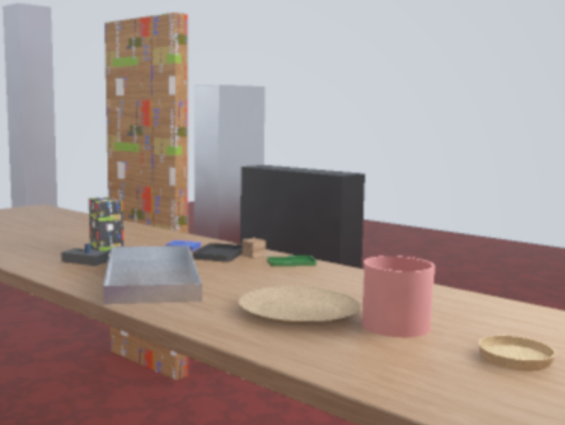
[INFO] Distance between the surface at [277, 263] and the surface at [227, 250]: 18 cm
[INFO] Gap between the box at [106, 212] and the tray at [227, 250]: 15 cm
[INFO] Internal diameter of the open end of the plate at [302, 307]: 19 cm
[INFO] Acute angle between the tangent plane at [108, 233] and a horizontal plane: 90 degrees
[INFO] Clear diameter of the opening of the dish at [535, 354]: 9 cm
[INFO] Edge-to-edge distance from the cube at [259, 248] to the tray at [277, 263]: 3 cm
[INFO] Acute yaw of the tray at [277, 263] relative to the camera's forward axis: 78 degrees
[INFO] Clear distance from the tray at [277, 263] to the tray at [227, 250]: 7 cm
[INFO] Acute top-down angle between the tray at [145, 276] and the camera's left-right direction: 78 degrees
